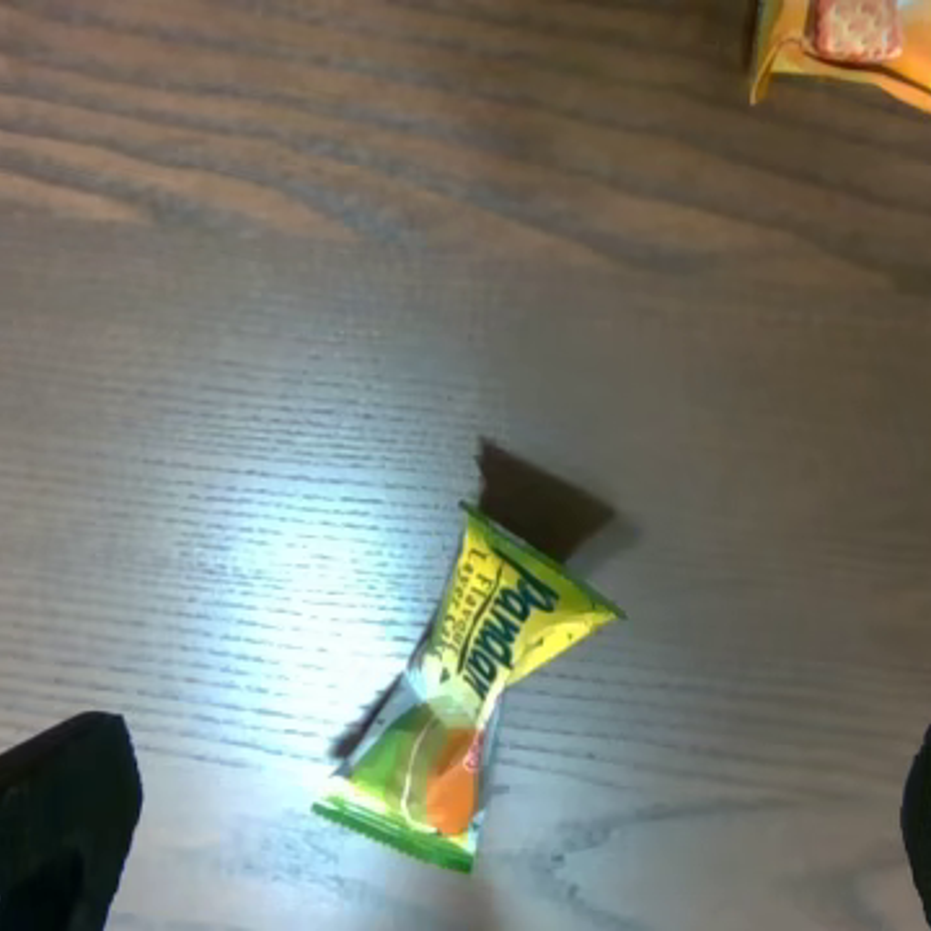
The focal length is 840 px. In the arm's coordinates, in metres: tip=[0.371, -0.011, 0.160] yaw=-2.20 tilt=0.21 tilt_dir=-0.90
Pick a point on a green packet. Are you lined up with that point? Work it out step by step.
Green packet: pixel (518, 609)
Where the gripper would land: (481, 439)
Offset right in the picture ~ 0.011 m
Offset up in the picture ~ -0.042 m
Picture right, in the arm's axes = (cos(yaw), sin(yaw)) = (cos(-2.20), sin(-2.20)) = (-0.589, -0.808)
Picture up, in the arm's axes = (-sin(yaw), cos(yaw)) = (0.808, -0.589)
Move = offset right * picture right + offset up * picture up = 0.011 * (-0.589, -0.808) + (-0.042) * (0.808, -0.589) = (-0.040, 0.016) m
Target = tip + move = (0.371, -0.011) + (-0.040, 0.016) = (0.331, 0.005) m
Distance to move = sqrt((-0.040)**2 + 0.016**2) = 0.043 m
Lined up (within 0.02 m)? 0.043 >= 0.02, so no
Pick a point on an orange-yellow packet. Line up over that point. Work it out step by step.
Orange-yellow packet: pixel (914, 76)
Where the gripper would land: (481, 439)
Offset right in the picture ~ 0.110 m
Offset up in the picture ~ 0.101 m
Picture right, in the arm's axes = (cos(yaw), sin(yaw)) = (cos(-2.20), sin(-2.20)) = (-0.589, -0.808)
Picture up, in the arm's axes = (-sin(yaw), cos(yaw)) = (0.808, -0.589)
Move = offset right * picture right + offset up * picture up = 0.110 * (-0.589, -0.808) + 0.101 * (0.808, -0.589) = (0.017, -0.148) m
Target = tip + move = (0.371, -0.011) + (0.017, -0.148) = (0.388, -0.159) m
Distance to move = sqrt(0.017**2 + (-0.148)**2) = 0.149 m
Lined up before moving (within 0.02 m)? 0.149 >= 0.02, so no
